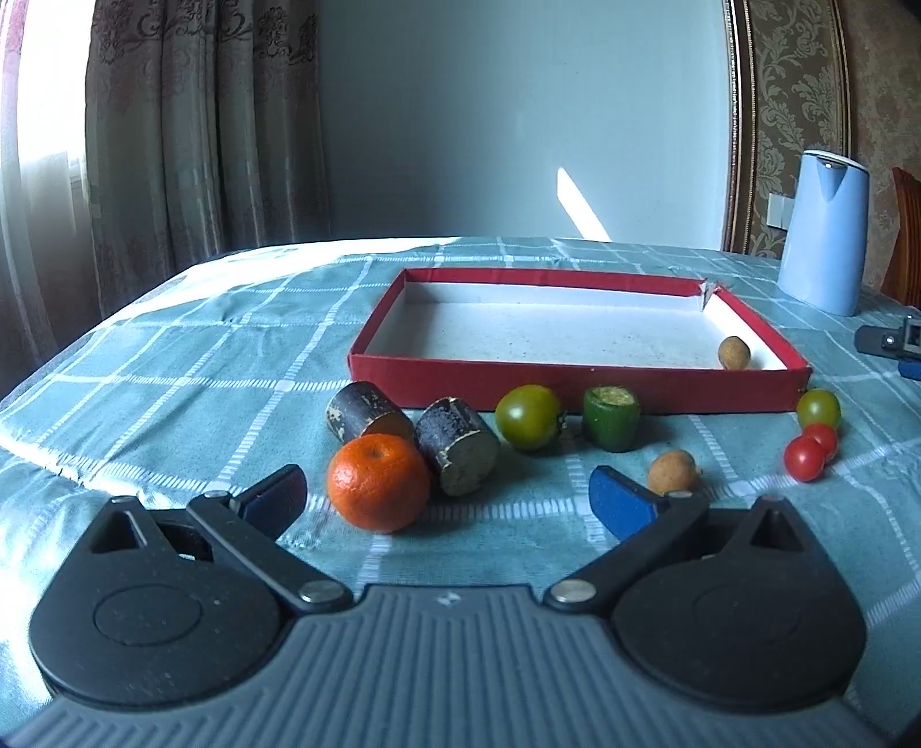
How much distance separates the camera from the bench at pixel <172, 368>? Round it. about 30 centimeters
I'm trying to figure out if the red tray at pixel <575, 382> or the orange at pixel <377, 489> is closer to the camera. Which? the orange
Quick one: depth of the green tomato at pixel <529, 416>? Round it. about 21 centimeters
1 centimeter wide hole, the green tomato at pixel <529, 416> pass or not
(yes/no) no
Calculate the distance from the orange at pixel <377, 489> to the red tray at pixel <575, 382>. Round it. about 13 centimeters
